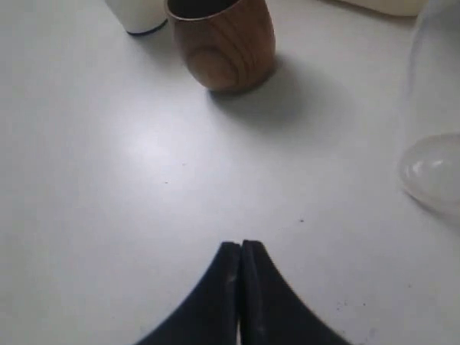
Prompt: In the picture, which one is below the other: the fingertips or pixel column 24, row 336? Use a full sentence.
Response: In the picture, pixel column 24, row 336 is below the fingertips.

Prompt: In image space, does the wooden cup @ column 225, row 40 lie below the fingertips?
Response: No.

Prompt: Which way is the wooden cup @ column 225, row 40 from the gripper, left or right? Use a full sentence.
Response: The wooden cup @ column 225, row 40 is positioned to the gripper's left.

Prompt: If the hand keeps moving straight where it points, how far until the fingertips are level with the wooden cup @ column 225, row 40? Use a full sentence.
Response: Moving straight along its axis, the tool tip reaches the level of the wooden cup @ column 225, row 40 after 17 centimetres.

